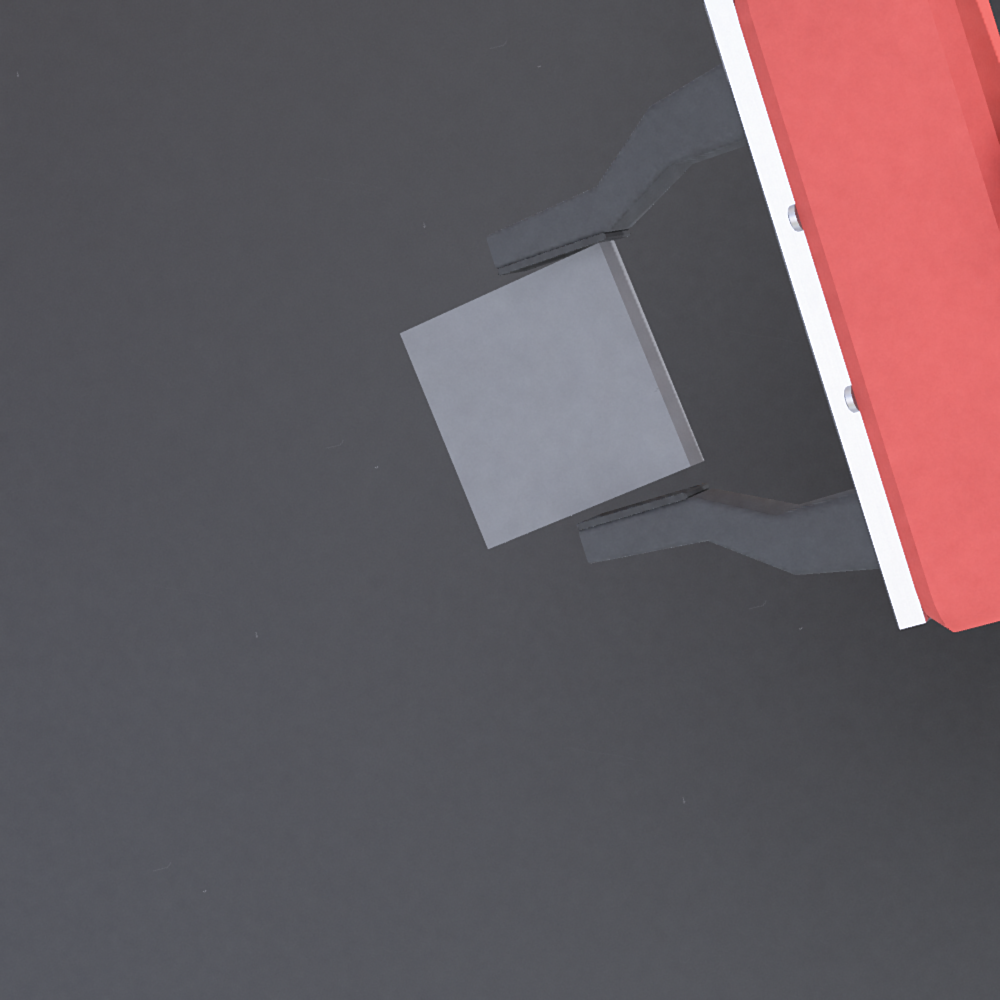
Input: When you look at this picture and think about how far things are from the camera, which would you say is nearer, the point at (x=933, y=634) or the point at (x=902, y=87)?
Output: point at (x=902, y=87)
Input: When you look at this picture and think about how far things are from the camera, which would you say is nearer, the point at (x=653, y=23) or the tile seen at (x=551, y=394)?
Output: tile seen at (x=551, y=394)
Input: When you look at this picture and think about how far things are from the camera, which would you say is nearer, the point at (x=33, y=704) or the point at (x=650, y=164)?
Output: point at (x=650, y=164)
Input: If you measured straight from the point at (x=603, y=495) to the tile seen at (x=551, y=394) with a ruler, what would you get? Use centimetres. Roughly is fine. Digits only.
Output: 2
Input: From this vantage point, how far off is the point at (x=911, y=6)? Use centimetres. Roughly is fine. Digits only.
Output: 48
